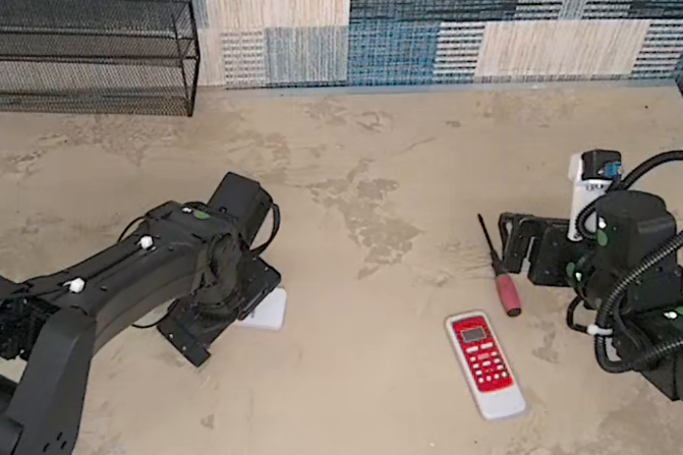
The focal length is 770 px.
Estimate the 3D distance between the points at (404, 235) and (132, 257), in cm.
52.6
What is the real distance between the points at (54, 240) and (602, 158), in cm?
71.0
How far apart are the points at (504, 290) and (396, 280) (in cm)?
13.8
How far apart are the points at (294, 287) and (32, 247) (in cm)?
36.8
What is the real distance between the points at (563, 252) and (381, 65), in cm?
54.2
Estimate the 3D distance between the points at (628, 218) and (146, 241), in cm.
40.9
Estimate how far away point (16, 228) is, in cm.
107.9
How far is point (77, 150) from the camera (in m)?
1.172
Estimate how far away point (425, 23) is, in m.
1.186
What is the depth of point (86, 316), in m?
0.527
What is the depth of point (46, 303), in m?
0.528
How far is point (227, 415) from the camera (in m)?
0.920
